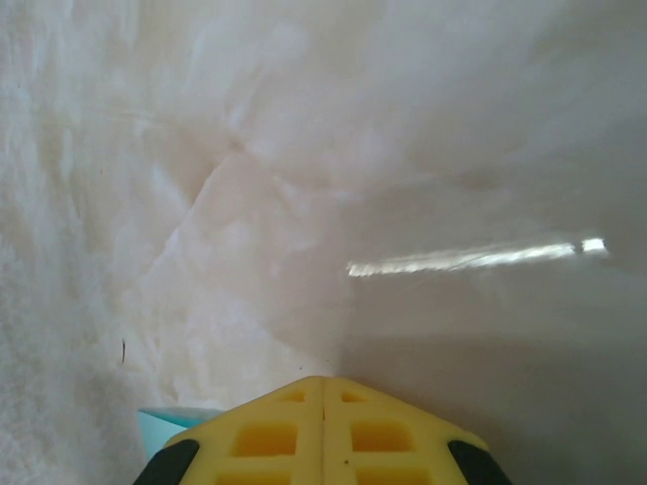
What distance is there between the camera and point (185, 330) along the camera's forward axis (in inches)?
5.50

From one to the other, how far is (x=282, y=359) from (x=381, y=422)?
46mm

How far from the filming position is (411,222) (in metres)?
0.082

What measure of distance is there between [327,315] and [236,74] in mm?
71

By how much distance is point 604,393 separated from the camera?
6.4cm

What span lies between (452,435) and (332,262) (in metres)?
0.046

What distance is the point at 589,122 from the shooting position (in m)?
0.061

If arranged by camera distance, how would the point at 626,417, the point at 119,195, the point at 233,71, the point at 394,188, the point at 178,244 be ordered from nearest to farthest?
the point at 626,417 → the point at 394,188 → the point at 233,71 → the point at 178,244 → the point at 119,195

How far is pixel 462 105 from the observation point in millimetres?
73

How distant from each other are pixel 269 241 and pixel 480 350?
0.195 feet

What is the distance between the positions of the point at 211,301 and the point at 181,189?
3.9cm

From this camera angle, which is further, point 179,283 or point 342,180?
point 179,283

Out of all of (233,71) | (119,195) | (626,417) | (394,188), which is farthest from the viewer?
(119,195)

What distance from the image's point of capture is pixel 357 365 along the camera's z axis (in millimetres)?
95

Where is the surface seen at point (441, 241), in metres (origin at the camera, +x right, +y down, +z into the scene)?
(0.023, -0.001, 0.078)

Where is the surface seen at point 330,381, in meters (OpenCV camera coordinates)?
(0.001, 0.029, 0.086)

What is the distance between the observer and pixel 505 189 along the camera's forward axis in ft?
0.229

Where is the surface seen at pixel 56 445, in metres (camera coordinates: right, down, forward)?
(-0.173, 0.128, 0.253)

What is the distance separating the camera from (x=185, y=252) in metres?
0.134

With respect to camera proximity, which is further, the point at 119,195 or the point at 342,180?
the point at 119,195

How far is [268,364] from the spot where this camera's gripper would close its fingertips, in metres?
0.027

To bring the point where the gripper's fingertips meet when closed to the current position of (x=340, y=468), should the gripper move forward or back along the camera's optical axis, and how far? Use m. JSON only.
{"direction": "back", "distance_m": 0.037}

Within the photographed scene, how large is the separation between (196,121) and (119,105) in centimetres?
5.1

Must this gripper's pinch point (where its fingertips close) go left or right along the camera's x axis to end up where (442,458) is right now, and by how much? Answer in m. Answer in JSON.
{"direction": "right", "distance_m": 0.017}

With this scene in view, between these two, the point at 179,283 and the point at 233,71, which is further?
the point at 179,283

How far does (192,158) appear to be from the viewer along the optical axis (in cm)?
12.6

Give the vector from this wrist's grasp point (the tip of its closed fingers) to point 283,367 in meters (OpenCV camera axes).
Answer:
(-0.012, -0.002, 0.017)
